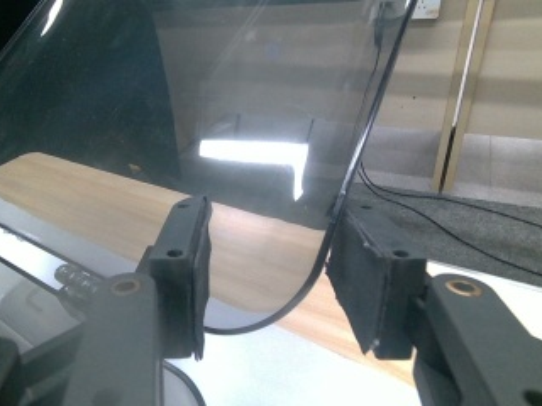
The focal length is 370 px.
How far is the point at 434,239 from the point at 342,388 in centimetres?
113.3

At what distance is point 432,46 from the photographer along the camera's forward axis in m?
1.07

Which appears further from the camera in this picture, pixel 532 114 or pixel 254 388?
pixel 532 114

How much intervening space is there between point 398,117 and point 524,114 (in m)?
0.33

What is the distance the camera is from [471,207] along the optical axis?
4.280ft

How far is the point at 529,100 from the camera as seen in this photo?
3.522 feet

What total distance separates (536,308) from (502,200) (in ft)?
4.13

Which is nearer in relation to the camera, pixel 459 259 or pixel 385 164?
pixel 459 259

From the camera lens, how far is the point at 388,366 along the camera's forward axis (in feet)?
0.66

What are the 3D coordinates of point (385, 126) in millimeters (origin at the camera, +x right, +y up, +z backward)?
(381, 259, -1274)

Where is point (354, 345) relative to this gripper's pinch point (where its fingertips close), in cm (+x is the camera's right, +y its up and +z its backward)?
(4.5, -7.0, -8.6)

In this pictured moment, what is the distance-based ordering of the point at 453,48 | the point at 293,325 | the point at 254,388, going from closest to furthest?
the point at 254,388 → the point at 293,325 → the point at 453,48

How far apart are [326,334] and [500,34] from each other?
3.624 ft

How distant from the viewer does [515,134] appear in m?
1.14

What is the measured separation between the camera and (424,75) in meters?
1.13

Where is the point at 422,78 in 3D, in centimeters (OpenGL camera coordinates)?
(44.9, 37.2, -113.8)

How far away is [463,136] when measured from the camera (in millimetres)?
1205

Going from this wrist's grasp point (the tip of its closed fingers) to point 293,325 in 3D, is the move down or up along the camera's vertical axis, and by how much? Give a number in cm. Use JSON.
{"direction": "down", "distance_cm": 6.3}

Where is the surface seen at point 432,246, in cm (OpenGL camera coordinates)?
(49.5, -13.4, -118.1)

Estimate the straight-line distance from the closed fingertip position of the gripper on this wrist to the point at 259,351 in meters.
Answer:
0.11

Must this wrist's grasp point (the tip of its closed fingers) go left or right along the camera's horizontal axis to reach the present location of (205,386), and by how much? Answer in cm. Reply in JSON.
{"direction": "left", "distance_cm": 3.1}

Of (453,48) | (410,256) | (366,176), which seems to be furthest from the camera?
(366,176)

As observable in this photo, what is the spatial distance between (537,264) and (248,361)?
118.2cm

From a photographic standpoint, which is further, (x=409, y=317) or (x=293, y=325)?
(x=293, y=325)

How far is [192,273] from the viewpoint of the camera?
72 mm

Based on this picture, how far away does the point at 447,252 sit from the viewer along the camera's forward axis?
1156 millimetres

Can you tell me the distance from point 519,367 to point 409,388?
0.14m
